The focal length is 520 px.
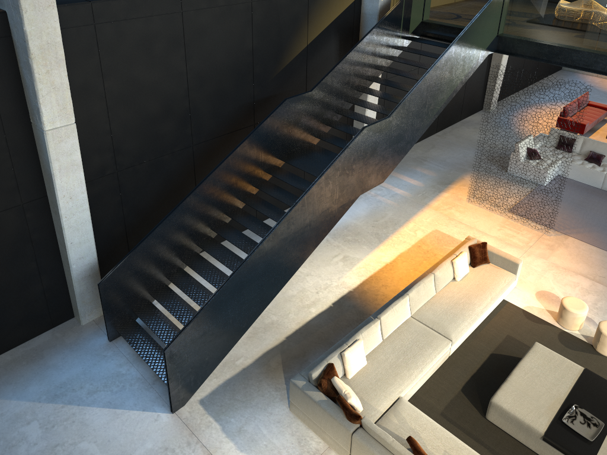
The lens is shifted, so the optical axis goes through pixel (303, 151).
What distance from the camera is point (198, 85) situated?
8.68 meters

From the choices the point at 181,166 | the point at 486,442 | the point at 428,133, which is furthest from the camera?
the point at 428,133

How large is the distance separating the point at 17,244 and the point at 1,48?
2.77m

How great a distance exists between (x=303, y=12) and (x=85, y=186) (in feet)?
16.6

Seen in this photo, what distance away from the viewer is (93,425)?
21.9 feet

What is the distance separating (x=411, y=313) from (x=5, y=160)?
6.21 meters

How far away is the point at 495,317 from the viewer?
856 cm

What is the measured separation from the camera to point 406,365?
7153 millimetres

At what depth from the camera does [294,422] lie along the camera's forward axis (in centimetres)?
678

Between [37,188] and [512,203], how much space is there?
9.69 m

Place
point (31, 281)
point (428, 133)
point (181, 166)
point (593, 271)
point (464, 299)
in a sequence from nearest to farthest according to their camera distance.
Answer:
1. point (31, 281)
2. point (464, 299)
3. point (181, 166)
4. point (593, 271)
5. point (428, 133)

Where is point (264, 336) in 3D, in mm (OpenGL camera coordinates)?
(-605, -2888, -8105)

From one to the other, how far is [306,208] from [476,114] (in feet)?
36.6

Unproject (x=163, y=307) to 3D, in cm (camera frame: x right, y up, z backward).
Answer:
(-214, -239, -797)

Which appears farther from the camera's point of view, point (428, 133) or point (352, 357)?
point (428, 133)

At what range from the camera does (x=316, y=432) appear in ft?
21.5

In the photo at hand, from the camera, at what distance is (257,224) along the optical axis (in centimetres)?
863

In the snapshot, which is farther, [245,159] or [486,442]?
[245,159]

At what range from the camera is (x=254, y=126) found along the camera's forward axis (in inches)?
391

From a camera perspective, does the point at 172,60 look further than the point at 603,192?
No

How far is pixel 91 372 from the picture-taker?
743 cm

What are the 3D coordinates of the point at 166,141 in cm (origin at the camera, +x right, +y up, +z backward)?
(-226, 16, -858)

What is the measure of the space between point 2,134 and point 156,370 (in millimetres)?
3810
